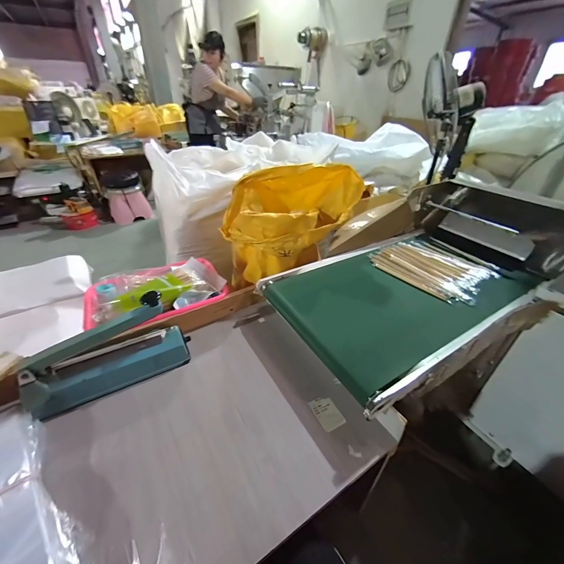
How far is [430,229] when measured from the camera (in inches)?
37.17

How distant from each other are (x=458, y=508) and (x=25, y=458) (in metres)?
1.03

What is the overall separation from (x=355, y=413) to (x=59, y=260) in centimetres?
146.1

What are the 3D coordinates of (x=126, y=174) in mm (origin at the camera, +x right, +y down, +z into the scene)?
(-1370, -944, 2392)

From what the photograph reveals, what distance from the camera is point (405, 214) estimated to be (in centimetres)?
94.2

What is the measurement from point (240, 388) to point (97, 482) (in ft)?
0.91

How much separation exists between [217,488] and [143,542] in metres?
0.12

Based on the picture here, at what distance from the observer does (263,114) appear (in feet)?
8.06

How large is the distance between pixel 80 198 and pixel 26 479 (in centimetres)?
250.0

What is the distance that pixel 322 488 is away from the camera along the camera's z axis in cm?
45.1

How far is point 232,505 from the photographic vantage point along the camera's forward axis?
431mm

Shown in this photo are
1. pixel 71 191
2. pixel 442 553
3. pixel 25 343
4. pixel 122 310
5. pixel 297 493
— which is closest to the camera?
pixel 297 493

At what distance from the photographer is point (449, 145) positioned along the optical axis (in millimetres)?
1215

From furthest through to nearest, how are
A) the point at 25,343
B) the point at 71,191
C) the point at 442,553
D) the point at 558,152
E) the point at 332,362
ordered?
the point at 71,191, the point at 558,152, the point at 25,343, the point at 442,553, the point at 332,362

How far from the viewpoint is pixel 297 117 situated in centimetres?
224.3

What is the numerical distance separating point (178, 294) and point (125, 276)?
0.720ft

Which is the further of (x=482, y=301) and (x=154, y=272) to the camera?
(x=154, y=272)

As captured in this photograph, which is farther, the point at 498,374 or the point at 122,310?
the point at 498,374

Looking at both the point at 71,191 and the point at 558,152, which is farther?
the point at 71,191

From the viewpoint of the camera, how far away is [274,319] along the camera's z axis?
30.36 inches

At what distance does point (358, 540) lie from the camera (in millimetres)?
743

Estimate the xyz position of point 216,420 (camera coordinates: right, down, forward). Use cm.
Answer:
(-12.9, 27.5, 54.0)

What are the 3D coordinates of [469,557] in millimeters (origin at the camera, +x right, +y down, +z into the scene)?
(488, 718, 710)
